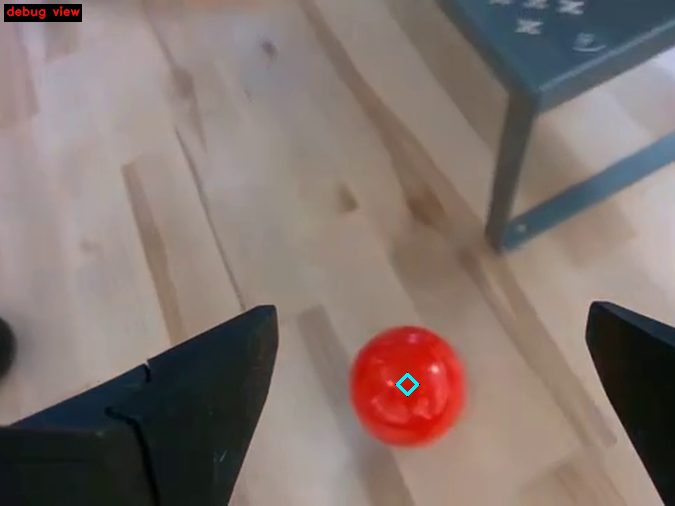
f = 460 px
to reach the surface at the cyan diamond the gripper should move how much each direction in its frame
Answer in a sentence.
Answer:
Expressed in the hand's own frame, the displacement to the surface at the cyan diamond is 0.8 cm to the left, 6.8 cm down and 6.9 cm forward.
